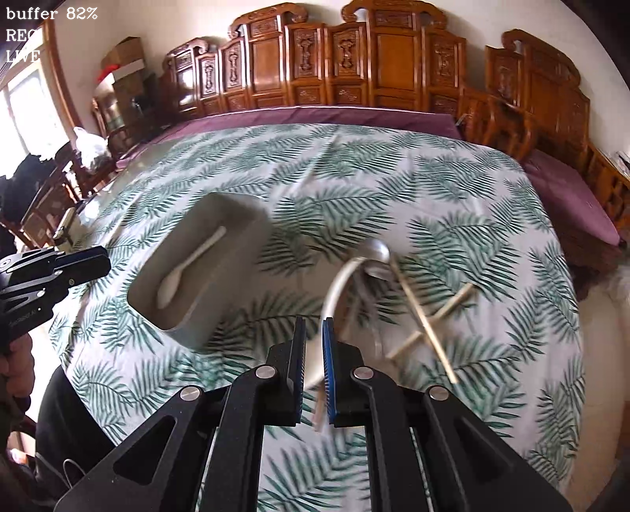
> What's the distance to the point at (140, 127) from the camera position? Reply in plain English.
The point at (140, 127) appears at a camera distance of 123.7 centimetres.
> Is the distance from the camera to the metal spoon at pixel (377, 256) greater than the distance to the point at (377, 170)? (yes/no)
No.
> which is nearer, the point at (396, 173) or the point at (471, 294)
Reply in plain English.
The point at (396, 173) and the point at (471, 294) differ in depth, and the closer of them is the point at (471, 294).
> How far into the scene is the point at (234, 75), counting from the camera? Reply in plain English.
From the lens, the point at (234, 75) is about 109.9 centimetres away.
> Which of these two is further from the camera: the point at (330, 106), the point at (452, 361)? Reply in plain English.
Given the point at (330, 106) and the point at (452, 361), the farther one from the lens is the point at (330, 106).
